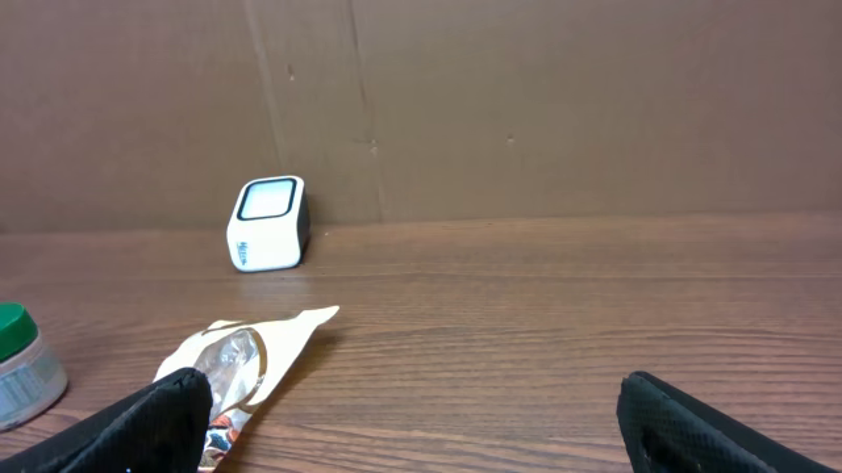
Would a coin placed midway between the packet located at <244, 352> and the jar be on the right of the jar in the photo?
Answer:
Yes.
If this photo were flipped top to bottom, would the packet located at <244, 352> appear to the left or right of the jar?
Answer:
Right.
